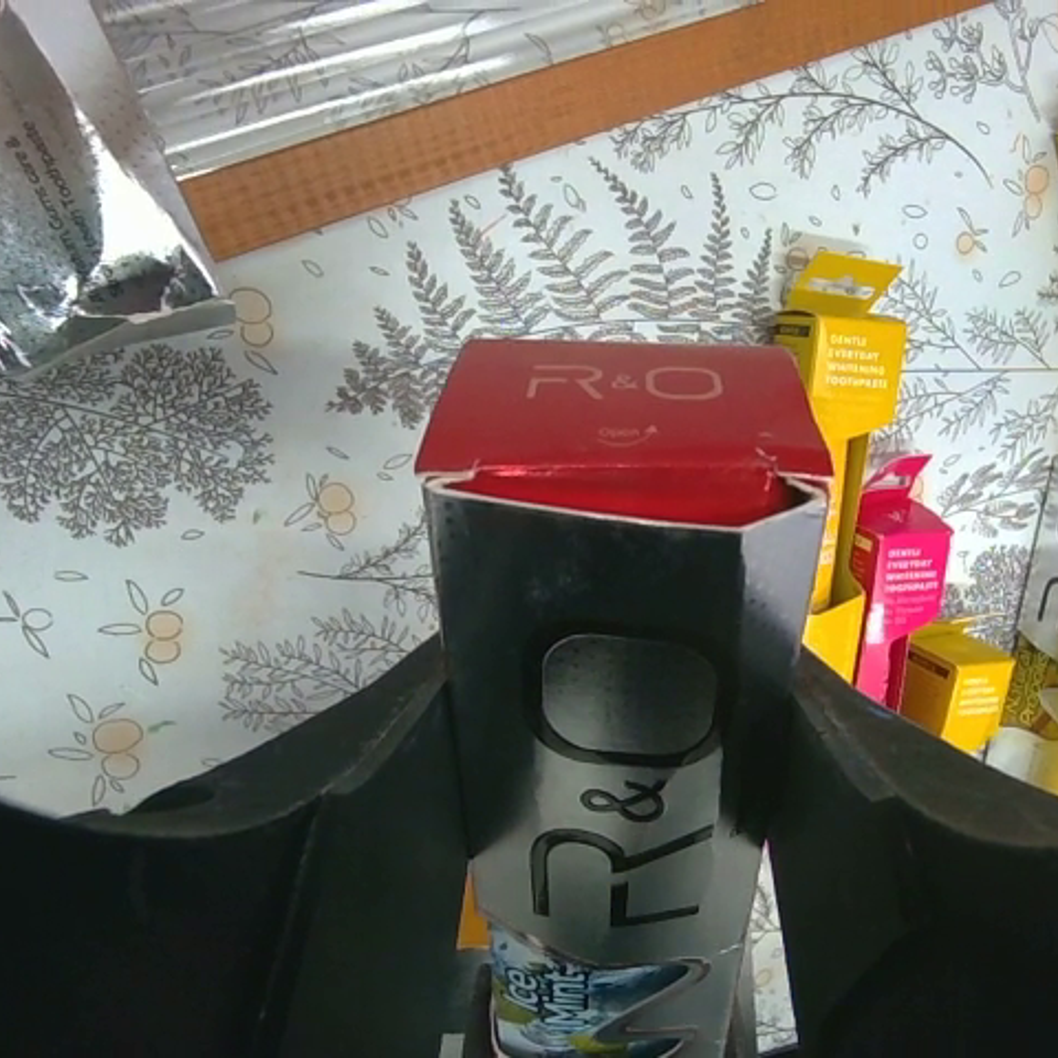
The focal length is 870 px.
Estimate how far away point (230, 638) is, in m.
0.260
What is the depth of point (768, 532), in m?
0.095
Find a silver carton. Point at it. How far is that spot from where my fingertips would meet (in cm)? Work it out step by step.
Where the fingertips would meet: pixel (616, 641), depth ≈ 14.9 cm
Silver carton: pixel (598, 816), depth ≈ 11.8 cm
Ahead = object depth - fingertip depth = 11.8 - 14.9 = -3.1 cm
Right of the fingertips ≈ -0.2 cm
Down from the fingertips ≈ 2.0 cm
Total distance = √(ahead² + right² + down²) = √((-3.1)² + (-0.2)² + 2.0²) = 3.7 cm
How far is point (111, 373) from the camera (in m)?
0.230
